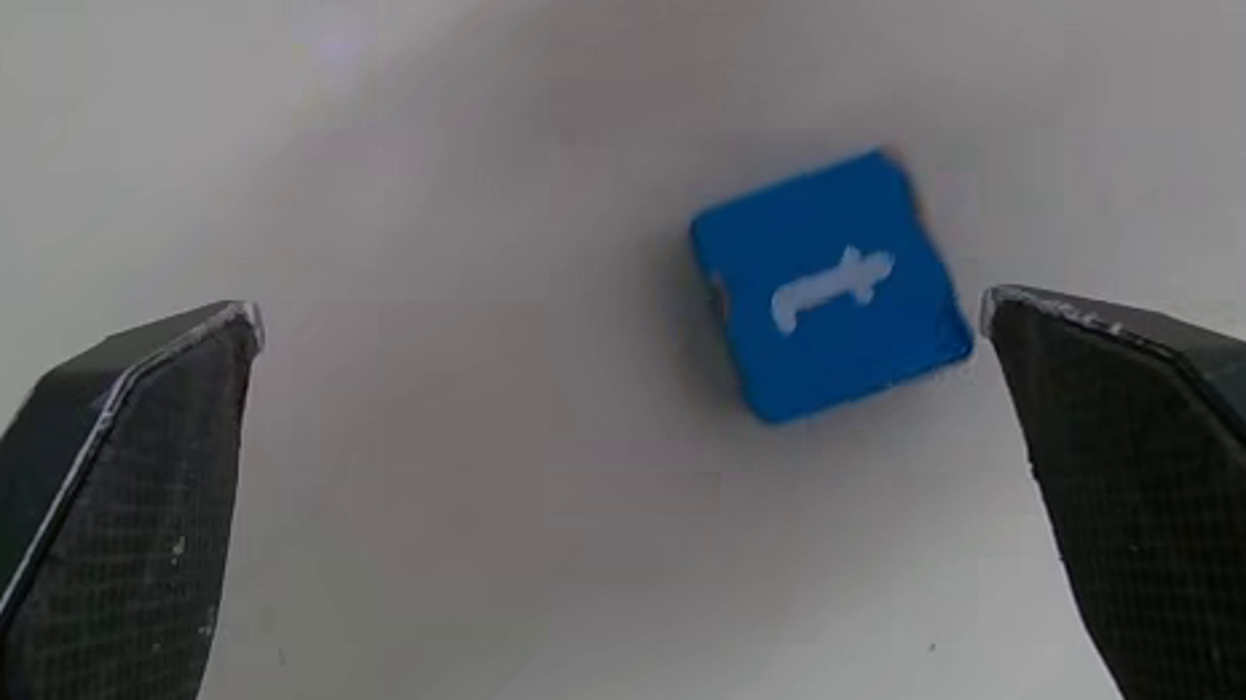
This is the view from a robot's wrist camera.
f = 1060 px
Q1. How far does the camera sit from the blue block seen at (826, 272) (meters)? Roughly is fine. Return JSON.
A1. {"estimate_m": 0.13}

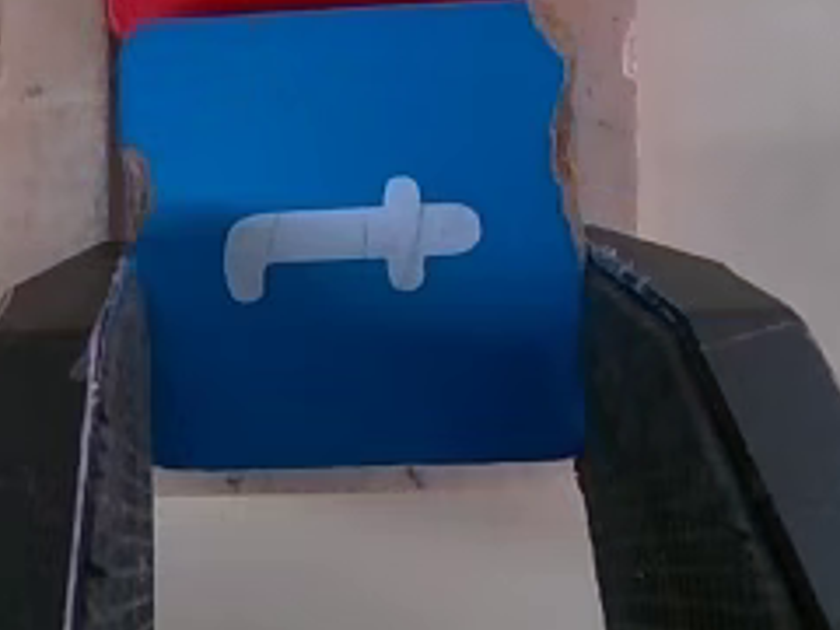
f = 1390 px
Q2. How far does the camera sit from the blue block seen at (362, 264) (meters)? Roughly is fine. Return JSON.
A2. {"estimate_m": 0.09}

